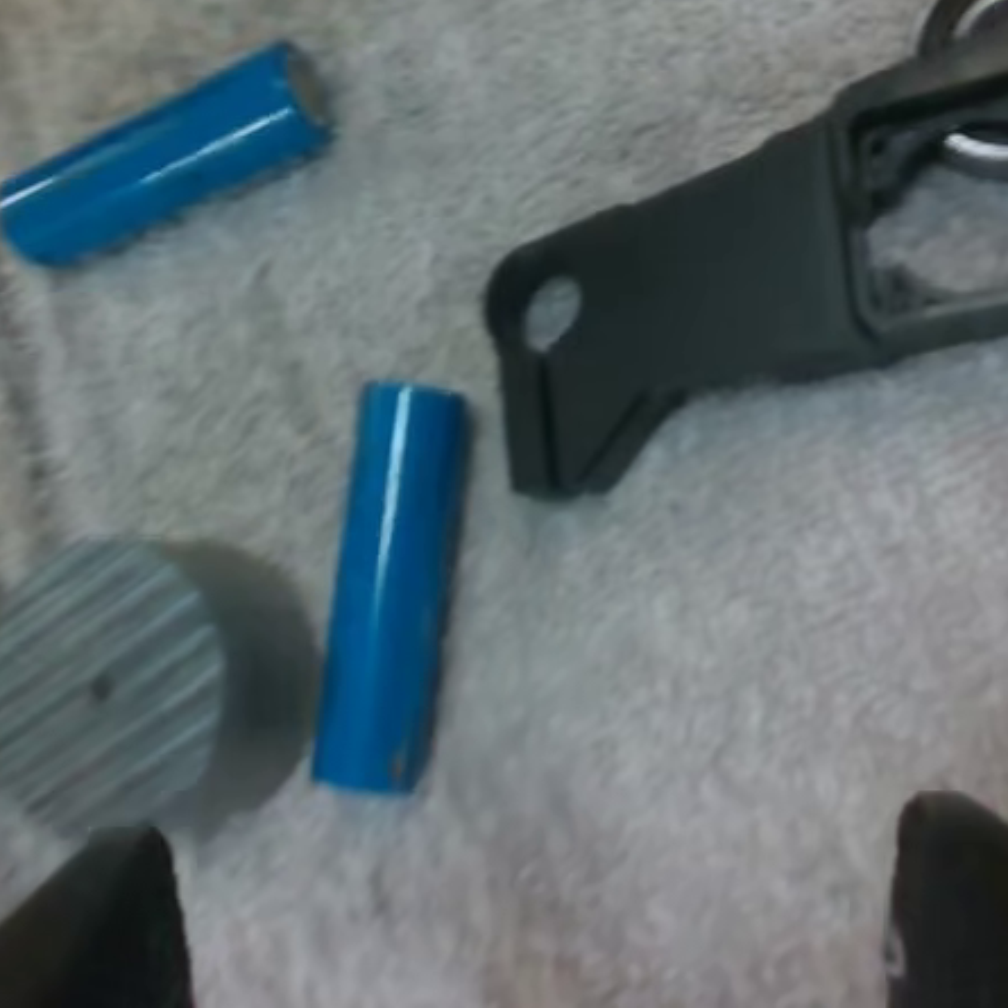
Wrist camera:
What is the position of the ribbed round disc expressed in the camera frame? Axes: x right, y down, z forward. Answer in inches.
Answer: (-2.4, 1.4, 8.8)
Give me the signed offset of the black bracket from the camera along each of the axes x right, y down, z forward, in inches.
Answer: (1.4, -1.2, 8.0)
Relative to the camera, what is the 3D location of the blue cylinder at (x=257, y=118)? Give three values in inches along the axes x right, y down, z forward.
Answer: (-1.5, -2.5, 9.5)
